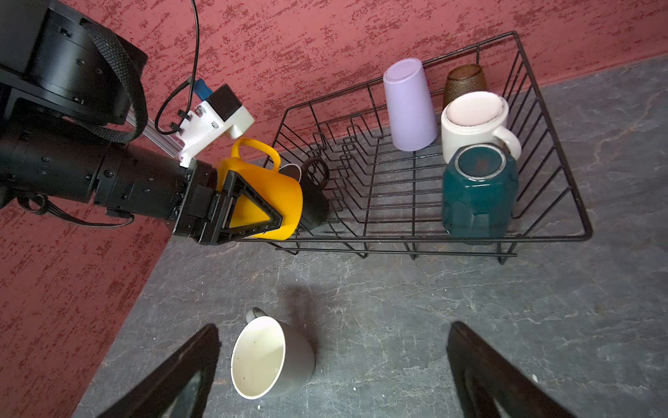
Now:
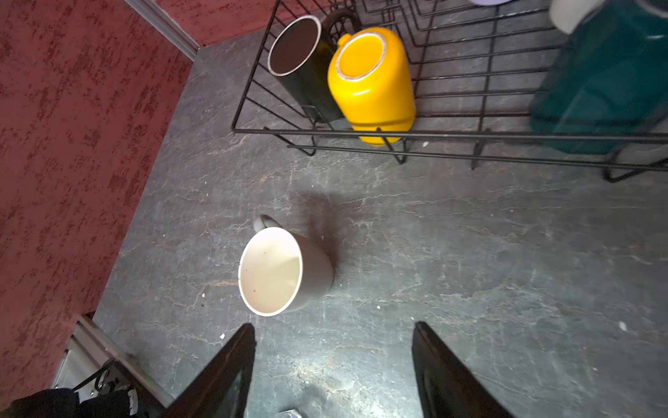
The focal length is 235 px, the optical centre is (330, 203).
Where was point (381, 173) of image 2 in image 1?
[350, 265]
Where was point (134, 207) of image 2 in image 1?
[125, 311]
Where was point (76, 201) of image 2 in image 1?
[73, 309]
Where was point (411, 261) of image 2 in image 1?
[378, 340]
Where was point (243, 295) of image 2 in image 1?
[234, 383]
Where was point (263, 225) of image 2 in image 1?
[254, 316]
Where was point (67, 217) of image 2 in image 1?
[59, 326]
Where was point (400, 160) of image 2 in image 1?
[363, 256]
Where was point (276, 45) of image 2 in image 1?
hidden
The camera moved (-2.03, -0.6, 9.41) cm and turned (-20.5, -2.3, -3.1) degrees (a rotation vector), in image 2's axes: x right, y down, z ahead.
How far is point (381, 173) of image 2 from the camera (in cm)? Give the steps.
Same point in image 1: (350, 265)
Lens distortion: small
Without the rotation = (350, 265) rotated by (20.5, 2.3, 3.1) degrees = (358, 181)
Disparity in x = 358 - 381 = -23 px
Pixels from centre = 358 - 330 = 28 px
Depth = (focal length × move right - pixels from centre × move ahead) / disparity = (235 × (-2.03) - 28 × 9.41) / (-23) = (-477.05 - 263.48) / (-23) = -740.53 / (-23) = 32.2 cm
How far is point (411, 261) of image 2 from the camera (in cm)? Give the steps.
Same point in image 1: (378, 340)
Lens distortion: small, but non-square pixels can throw off triangulation
Estimated depth ≈ 27.6 cm
